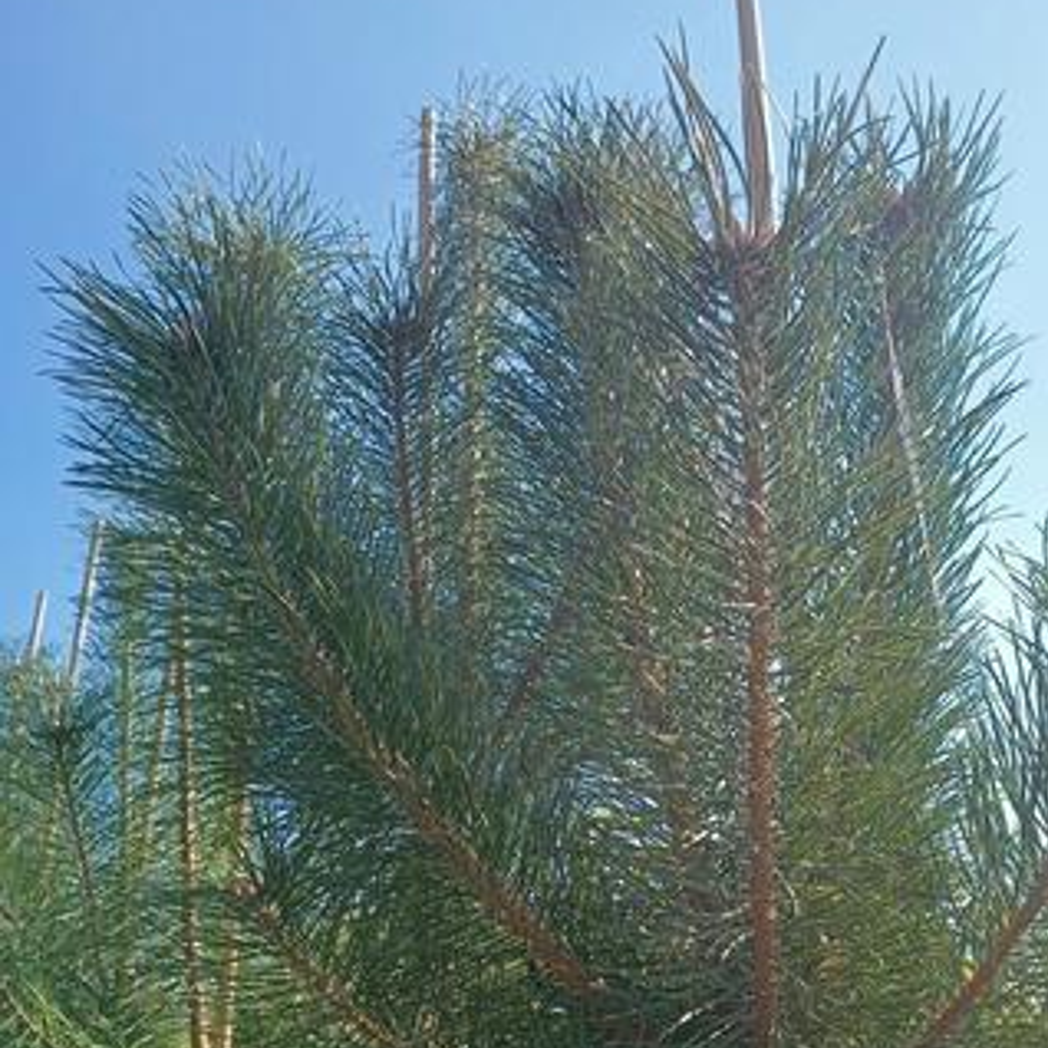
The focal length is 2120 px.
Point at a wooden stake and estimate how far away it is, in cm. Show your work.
Location: (426, 196)
Edge pixels: (423, 288), (426, 107)
Apparent size = √((426 − 423)² + (288 − 107)²) = 181 px
Real size ≈ 20.8 cm
Distance = focal length × real size ÷ apparent size = 2120 × 20.8 ÷ 181 = 243.6 cm
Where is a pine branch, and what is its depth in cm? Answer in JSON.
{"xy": [1036, 891], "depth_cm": 170.0}
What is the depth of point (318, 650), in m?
1.83
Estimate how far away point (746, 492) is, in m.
1.71
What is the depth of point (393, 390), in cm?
218.8
